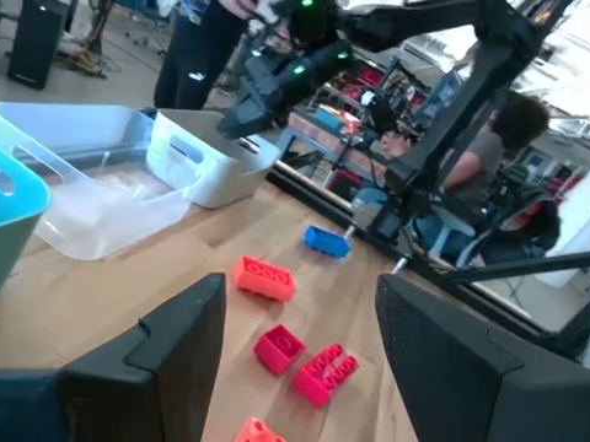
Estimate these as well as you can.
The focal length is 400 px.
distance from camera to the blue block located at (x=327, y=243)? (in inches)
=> 23.4 inches
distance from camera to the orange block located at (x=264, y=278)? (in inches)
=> 16.3 inches
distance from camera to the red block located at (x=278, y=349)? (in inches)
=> 12.9 inches
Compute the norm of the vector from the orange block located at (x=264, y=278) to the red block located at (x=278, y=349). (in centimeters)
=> 10.0 centimeters
